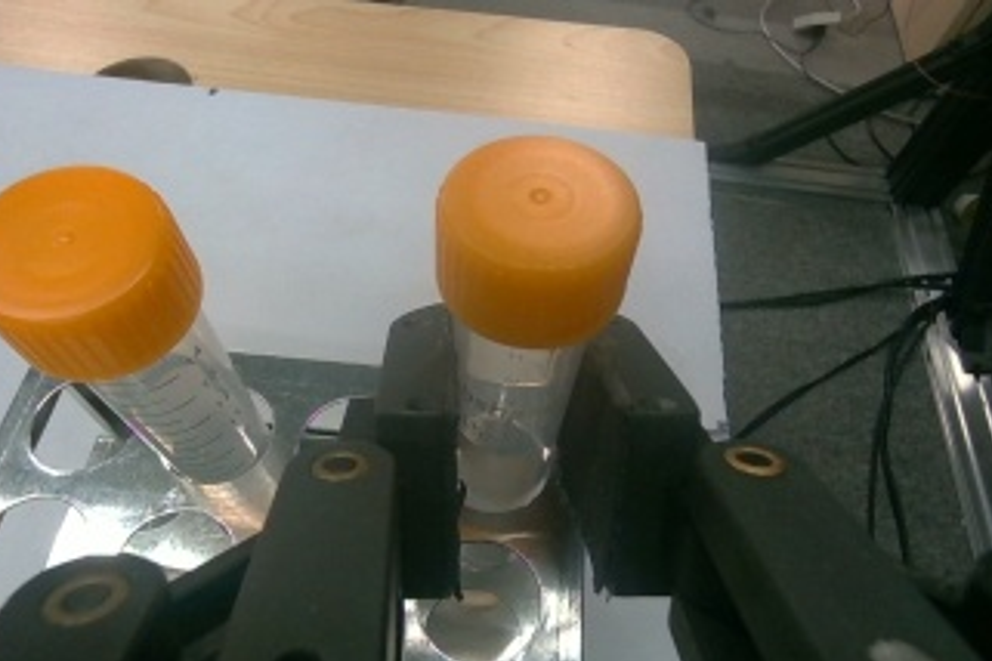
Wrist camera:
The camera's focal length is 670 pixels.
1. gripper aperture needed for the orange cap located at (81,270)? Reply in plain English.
Probably around 2.2 centimetres.
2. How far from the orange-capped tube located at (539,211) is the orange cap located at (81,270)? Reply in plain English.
Straight line: 4.5 centimetres.
